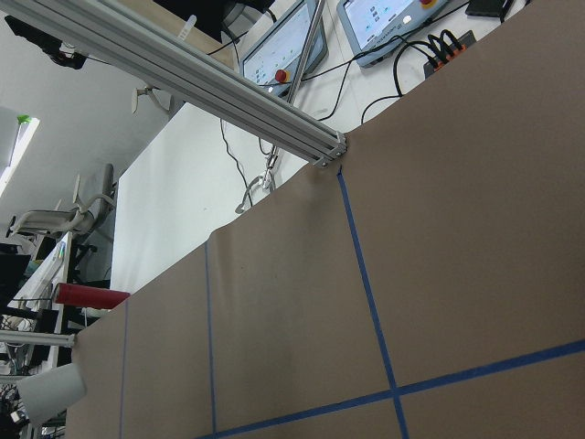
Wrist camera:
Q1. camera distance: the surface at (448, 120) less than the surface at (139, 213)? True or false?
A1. True.

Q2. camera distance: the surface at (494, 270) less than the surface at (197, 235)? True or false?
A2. True.

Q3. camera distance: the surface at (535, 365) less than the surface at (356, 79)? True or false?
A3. True.

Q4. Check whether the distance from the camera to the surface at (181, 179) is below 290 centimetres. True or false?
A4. True.

